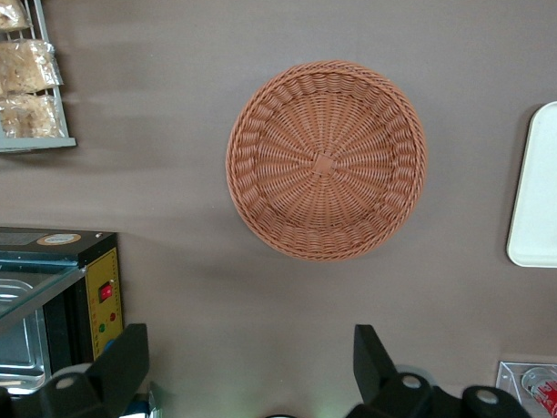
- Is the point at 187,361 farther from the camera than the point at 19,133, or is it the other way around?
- The more distant is the point at 187,361.
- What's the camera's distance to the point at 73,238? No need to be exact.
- It's 0.56 meters away.
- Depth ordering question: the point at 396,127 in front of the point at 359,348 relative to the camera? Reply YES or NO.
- NO
